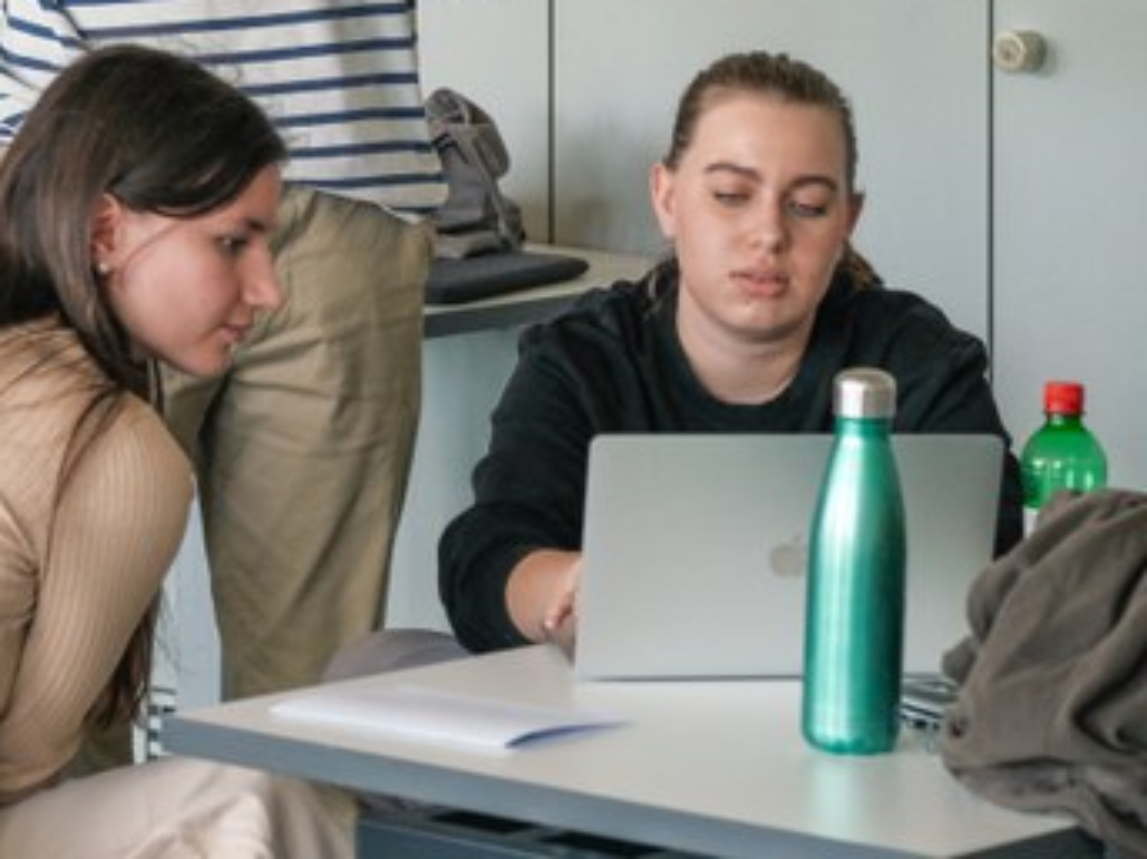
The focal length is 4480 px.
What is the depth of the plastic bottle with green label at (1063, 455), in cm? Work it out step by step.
Opposite edges: (1079, 383), (1024, 530)
Actual span ≈ 15.3 cm
Span in the image = √((1079 - 1024)² + (530 - 383)²) = 157 px
Depth = focal length · actual span / span in the image = 4480 · 15.3 / 157 = 436.6 cm
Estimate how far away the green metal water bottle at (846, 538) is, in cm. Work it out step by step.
Opposite edges: (863, 369), (849, 756)
Actual span ≈ 23.1 cm
Span in the image = √((863 - 849)² + (756 - 369)²) = 387 px
Depth = focal length · actual span / span in the image = 4480 · 23.1 / 387 = 267.4 cm
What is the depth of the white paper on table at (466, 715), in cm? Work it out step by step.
Opposite edges: (271, 708), (620, 724)
Actual span ≈ 21.4 cm
Span in the image = √((620 - 271)² + (724 - 708)²) = 349 px
Depth = focal length · actual span / span in the image = 4480 · 21.4 / 349 = 274.7 cm
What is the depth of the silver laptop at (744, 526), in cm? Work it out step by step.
Opposite edges: (582, 552), (994, 552)
Actual span ≈ 26.7 cm
Span in the image = 994 - 582 = 412 px
Depth = focal length · actual span / span in the image = 4480 · 26.7 / 412 = 290.3 cm
